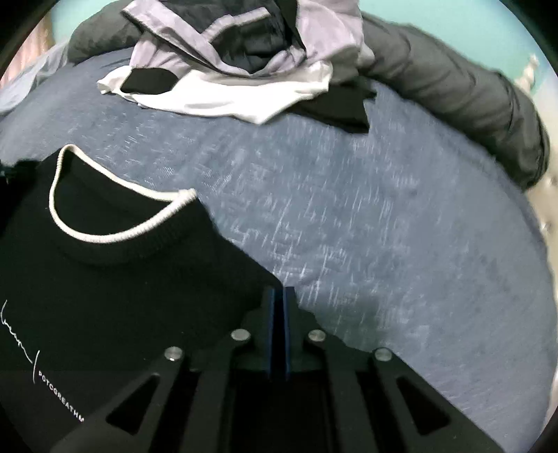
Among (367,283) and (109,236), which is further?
(367,283)

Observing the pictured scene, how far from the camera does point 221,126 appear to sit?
0.614 feet

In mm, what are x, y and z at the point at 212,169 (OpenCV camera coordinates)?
(-53, -56, 158)

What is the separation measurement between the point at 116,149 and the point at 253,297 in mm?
195

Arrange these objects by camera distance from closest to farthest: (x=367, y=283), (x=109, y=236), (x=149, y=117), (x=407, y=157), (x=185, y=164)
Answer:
(x=109, y=236) → (x=367, y=283) → (x=185, y=164) → (x=149, y=117) → (x=407, y=157)

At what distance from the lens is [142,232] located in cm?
10.8

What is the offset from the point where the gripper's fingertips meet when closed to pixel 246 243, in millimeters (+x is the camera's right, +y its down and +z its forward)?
(-22, -34, 5)

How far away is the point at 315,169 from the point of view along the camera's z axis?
0.582 feet

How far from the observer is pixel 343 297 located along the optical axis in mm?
128

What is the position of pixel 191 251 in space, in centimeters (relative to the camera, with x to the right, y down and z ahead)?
(-5.2, 0.7, 12.0)

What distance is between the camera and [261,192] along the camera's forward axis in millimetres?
155

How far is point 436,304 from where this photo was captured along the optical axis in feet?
0.440

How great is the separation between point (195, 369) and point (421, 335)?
0.148m

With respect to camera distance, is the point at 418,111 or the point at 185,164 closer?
the point at 185,164

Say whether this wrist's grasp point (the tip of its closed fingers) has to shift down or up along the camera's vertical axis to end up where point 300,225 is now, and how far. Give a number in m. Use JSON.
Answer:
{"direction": "up", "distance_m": 0.047}

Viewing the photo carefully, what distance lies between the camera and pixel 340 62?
24.0cm

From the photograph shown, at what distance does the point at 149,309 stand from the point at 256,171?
126mm

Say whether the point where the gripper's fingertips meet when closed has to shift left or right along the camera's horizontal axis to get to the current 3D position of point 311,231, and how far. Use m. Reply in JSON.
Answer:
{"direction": "right", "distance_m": 0.021}

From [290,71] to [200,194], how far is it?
20.7 cm

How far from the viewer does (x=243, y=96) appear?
200 millimetres

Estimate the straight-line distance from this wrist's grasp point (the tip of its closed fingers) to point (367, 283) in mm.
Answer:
59

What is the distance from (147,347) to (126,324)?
0.019m

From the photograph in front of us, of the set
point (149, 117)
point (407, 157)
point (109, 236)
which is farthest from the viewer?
point (407, 157)

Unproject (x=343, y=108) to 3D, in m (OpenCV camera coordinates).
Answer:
(0.079, -0.163, 0.221)

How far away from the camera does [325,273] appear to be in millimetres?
133

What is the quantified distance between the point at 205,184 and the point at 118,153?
4.30 inches

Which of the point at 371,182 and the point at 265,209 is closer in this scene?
the point at 265,209
